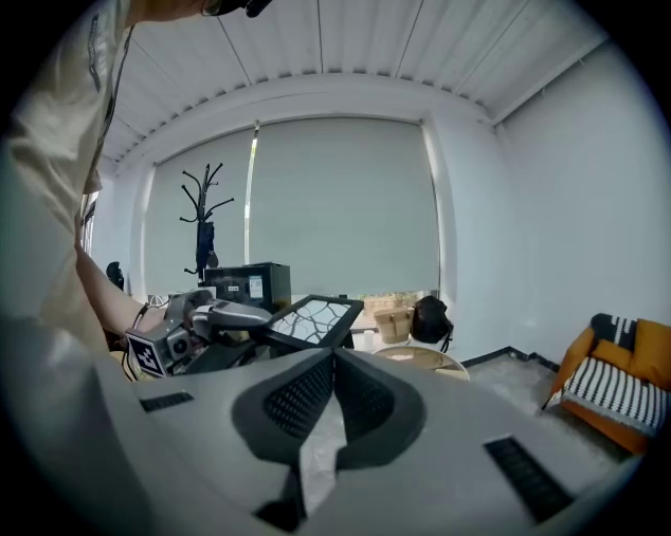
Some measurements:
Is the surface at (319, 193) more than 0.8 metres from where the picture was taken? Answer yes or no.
Yes
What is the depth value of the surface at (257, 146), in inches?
48.5 inches
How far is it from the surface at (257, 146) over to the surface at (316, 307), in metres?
1.741 metres
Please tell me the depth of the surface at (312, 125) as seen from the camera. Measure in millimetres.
1234 millimetres
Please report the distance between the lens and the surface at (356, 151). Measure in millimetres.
1250 millimetres
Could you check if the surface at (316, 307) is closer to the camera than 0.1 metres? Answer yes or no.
No
